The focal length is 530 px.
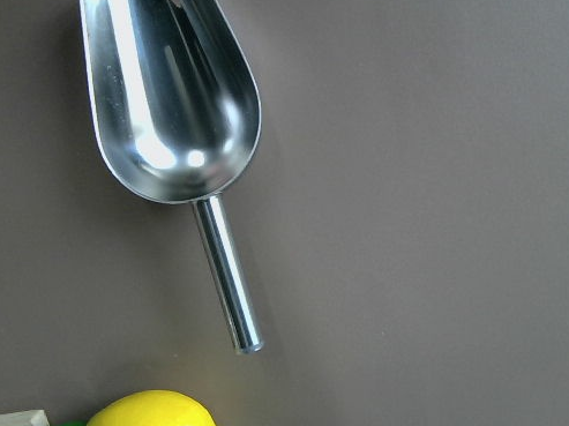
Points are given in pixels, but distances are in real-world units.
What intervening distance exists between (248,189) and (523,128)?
0.178 metres

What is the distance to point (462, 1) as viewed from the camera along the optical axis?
12.40 inches

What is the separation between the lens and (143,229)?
0.366 metres

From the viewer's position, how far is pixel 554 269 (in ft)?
1.129

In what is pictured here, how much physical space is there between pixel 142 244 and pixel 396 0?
22.6cm

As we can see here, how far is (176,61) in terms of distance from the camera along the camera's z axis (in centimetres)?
32.3

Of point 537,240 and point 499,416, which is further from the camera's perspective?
point 499,416

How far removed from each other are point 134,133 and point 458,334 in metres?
0.249

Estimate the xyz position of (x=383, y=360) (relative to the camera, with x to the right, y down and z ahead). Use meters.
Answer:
(0.070, 0.104, 0.370)

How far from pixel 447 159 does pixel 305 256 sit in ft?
0.368

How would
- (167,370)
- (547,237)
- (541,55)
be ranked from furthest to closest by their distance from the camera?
(167,370), (547,237), (541,55)

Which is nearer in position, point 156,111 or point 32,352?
point 156,111

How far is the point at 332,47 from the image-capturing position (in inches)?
12.93

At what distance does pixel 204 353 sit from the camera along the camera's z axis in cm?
38.3

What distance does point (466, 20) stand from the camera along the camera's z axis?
12.48 inches

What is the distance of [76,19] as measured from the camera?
34.0 cm

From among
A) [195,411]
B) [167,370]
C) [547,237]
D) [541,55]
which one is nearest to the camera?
[541,55]

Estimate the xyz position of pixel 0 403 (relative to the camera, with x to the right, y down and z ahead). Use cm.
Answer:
(-21.4, 14.4, 40.8)

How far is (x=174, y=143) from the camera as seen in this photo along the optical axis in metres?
0.330

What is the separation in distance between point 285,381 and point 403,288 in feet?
0.358

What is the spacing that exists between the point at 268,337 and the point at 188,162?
135mm

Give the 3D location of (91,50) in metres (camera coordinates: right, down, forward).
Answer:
(-0.110, -0.093, 0.315)
